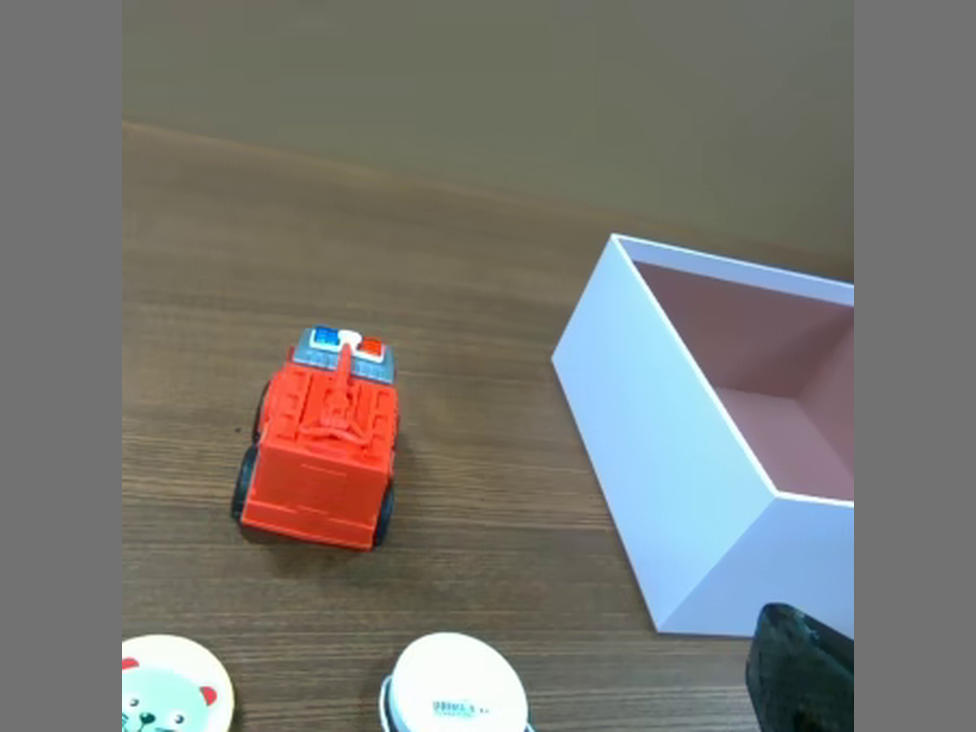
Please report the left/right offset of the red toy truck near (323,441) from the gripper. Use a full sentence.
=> I need to move sideways to line up with the red toy truck near (323,441), and the move is 0.032 meters to the left.
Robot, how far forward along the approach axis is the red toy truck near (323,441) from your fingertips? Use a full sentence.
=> The fingertips would draw even with the red toy truck near (323,441) after a forward move of 0.142 meters.
